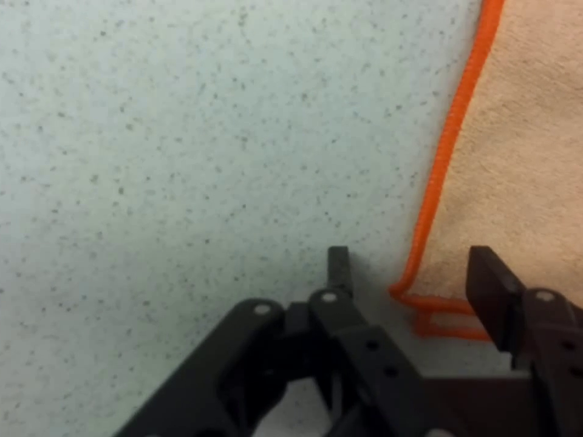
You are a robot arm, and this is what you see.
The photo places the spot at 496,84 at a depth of 161 mm.
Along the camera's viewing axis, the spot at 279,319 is 116 mm out.
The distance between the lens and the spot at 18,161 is 165 mm.
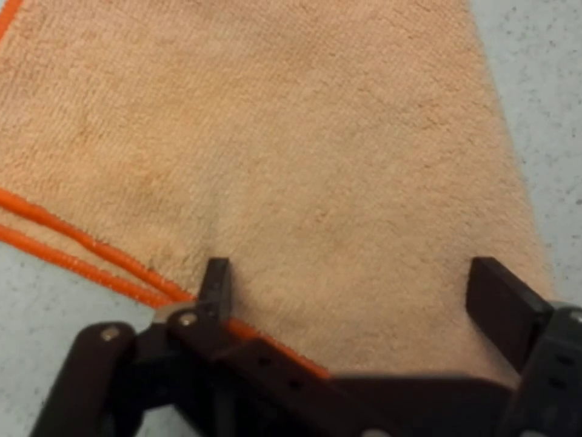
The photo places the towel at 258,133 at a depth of 157 mm.
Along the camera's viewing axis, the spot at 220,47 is 156 mm out.
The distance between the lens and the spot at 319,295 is 161 mm.
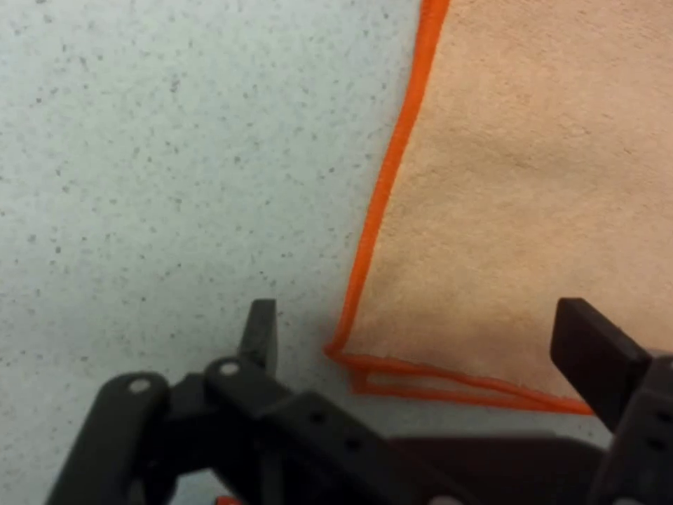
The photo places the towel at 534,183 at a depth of 209 mm.
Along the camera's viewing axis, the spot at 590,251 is 219 mm out.
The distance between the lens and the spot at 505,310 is 219 mm.
